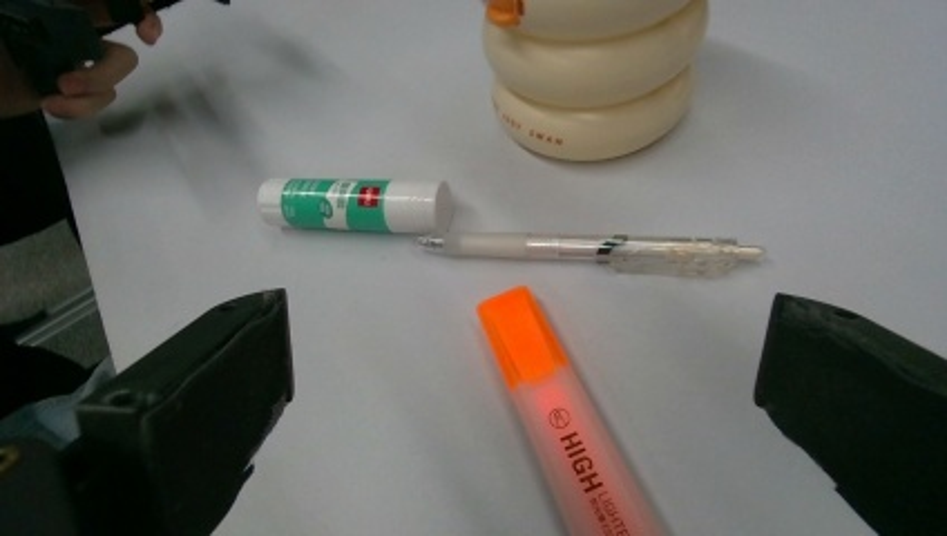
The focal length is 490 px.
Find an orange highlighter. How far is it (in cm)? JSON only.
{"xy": [599, 496], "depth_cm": 14.7}
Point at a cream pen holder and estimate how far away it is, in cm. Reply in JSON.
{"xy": [590, 61], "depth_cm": 19.4}
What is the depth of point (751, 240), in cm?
20.1
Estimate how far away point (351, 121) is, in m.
0.304
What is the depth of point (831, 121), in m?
0.229
